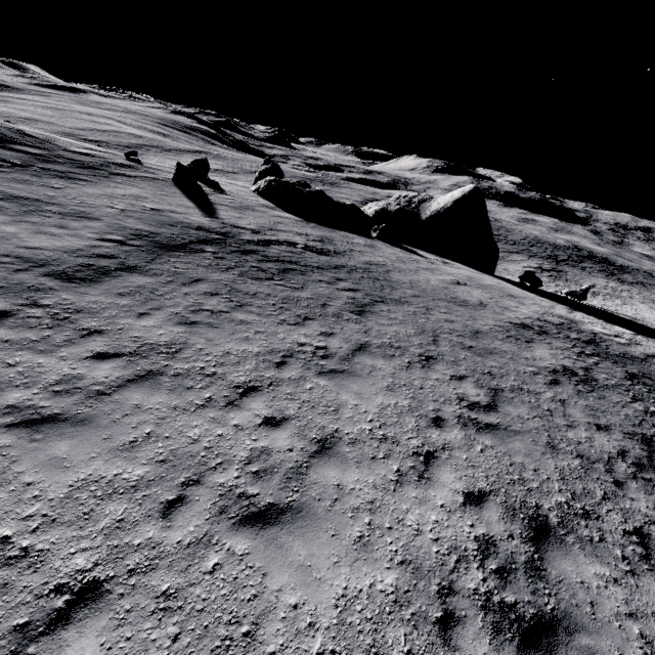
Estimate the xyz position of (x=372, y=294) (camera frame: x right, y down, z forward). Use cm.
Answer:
(189, -141, 1392)

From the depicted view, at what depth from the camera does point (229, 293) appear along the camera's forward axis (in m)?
11.2

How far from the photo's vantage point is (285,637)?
12.7 feet

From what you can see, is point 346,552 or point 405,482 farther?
point 405,482

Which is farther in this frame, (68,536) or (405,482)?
(405,482)

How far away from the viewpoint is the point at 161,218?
15.9m

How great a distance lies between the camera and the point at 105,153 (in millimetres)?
25953

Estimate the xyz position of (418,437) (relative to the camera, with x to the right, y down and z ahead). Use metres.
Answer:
(2.01, 2.44, 7.27)

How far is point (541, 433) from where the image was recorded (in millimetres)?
8383

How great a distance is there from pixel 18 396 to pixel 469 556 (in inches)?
323

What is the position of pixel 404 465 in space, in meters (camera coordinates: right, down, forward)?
(1.54, 2.74, 6.51)

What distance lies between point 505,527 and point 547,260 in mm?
67900

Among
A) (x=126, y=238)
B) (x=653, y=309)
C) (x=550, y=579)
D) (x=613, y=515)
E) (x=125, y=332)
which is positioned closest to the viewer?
(x=550, y=579)

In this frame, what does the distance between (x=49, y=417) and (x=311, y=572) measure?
510 centimetres

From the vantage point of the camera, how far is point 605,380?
38.8 feet

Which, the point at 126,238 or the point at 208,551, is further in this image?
the point at 126,238

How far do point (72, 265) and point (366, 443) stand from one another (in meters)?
10.6

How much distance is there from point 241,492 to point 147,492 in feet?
4.51

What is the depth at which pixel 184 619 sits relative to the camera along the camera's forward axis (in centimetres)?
381

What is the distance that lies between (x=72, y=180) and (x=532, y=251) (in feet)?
231

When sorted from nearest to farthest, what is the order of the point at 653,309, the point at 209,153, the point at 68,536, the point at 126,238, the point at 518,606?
the point at 68,536
the point at 518,606
the point at 126,238
the point at 653,309
the point at 209,153

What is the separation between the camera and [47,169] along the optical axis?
59.2 feet

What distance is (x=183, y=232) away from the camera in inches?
592
